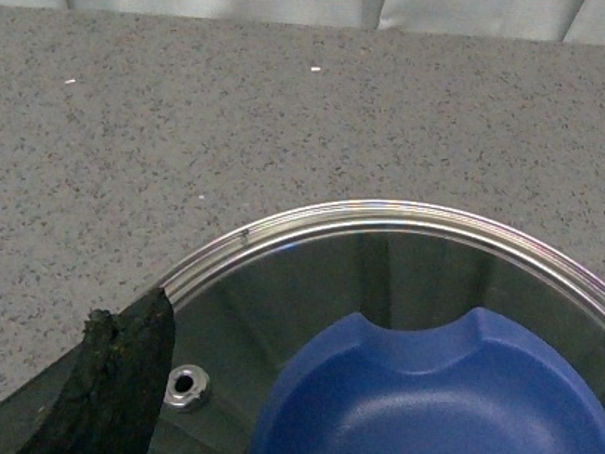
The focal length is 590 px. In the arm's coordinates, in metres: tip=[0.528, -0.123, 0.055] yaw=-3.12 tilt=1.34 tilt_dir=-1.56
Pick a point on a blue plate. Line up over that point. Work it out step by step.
Blue plate: pixel (455, 436)
Where the gripper would land: (416, 333)
Error right in the image ≈ 0.006 m
Error up in the image ≈ -0.018 m
Image right, in the arm's axes = (cos(yaw), sin(yaw)) = (cos(-3.12), sin(-3.12)) = (-1.000, -0.022)
Image up, in the arm's axes = (-sin(yaw), cos(yaw)) = (0.022, -1.000)
Move = error right × image right + error up × image up = 0.006 × (-1.000, -0.022) + (-0.018) × (0.022, -1.000) = (-0.006, 0.018) m
New position = tip + move = (0.528, -0.123) + (-0.006, 0.018) = (0.522, -0.105) m
Distance to move = √((-0.006)² + 0.018²) = 0.019 m
Lined up before the move (within 0.02 m)? 0.019 < 0.02, so yes
